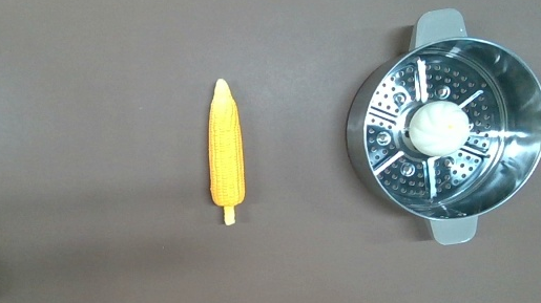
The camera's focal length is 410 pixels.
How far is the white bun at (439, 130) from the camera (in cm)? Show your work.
Actual size: about 7.5 cm
Endpoints: (420, 108), (456, 149)
Apparent size = sqrt((456 - 420)^2 + (149 - 108)^2) = 55 px
Distance from the camera = focal length * actual size / apparent size = 410 * 7.5 / 55 = 55.9 cm
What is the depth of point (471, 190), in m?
0.595
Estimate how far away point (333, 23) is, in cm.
57.4
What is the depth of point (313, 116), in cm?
59.5
